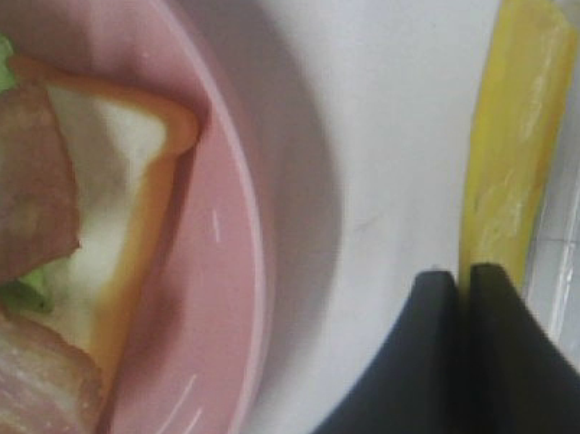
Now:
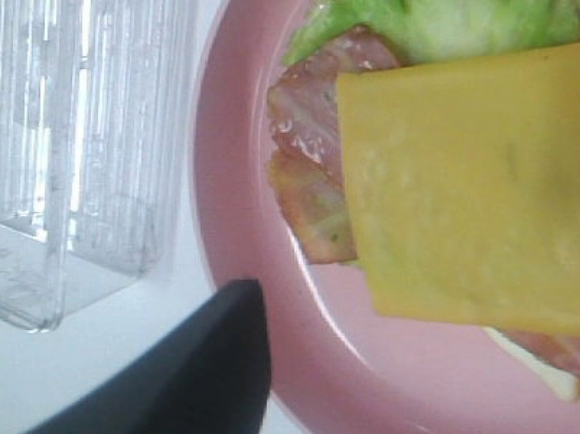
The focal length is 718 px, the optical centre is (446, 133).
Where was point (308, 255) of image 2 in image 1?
out of view
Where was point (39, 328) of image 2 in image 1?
out of view
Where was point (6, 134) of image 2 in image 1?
out of view
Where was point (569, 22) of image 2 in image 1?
out of view
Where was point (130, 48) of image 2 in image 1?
out of view
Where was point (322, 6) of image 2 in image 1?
out of view
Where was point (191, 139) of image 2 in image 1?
out of view
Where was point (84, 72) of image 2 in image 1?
out of view
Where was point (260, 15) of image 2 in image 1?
out of view
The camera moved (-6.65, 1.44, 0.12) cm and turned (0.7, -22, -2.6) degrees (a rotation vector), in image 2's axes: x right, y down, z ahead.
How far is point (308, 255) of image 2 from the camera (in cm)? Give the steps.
Same point in image 1: out of view, so can't triangulate
Depth: about 24.4 cm
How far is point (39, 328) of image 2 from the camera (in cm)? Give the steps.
Same point in image 1: out of view, so can't triangulate
Depth: about 27.9 cm
